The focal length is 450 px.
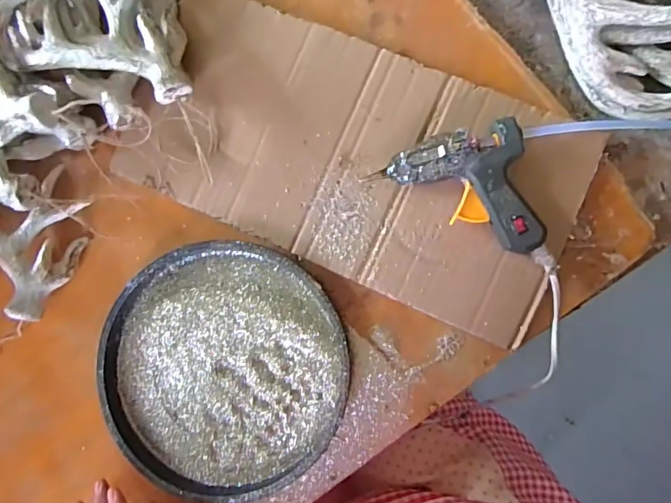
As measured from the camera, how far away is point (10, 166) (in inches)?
16.49

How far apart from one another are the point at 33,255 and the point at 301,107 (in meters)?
0.292

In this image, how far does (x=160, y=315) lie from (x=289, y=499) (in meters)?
0.213

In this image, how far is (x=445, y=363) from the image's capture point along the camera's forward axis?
410 mm

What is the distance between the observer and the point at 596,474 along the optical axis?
1.038 m

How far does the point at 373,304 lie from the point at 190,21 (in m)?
0.330

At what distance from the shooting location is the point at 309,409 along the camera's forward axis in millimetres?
411

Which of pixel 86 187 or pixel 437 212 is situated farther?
pixel 86 187

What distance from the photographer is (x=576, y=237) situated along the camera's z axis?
40.4cm

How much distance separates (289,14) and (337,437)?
0.401m

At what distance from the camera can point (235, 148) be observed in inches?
17.04

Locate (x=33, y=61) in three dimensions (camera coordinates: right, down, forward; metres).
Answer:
(-0.269, -0.169, 0.399)

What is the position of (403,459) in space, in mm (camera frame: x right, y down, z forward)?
(76, 233, 504)

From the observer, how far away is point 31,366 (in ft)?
1.494

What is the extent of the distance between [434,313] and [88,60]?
375mm

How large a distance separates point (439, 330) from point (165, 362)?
0.854 ft

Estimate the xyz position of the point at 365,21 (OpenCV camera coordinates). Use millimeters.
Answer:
(29, -220, 437)

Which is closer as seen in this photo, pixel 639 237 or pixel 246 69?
pixel 639 237

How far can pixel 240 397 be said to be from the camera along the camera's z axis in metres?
0.420

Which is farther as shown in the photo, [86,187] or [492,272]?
[86,187]

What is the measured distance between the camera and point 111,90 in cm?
42.4
